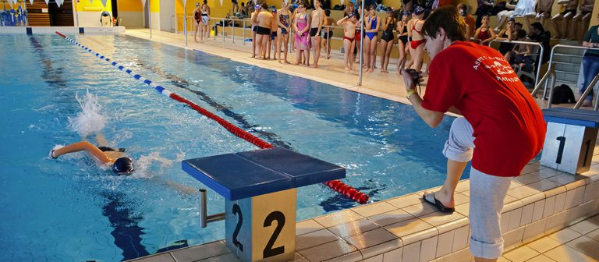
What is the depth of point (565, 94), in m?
6.688
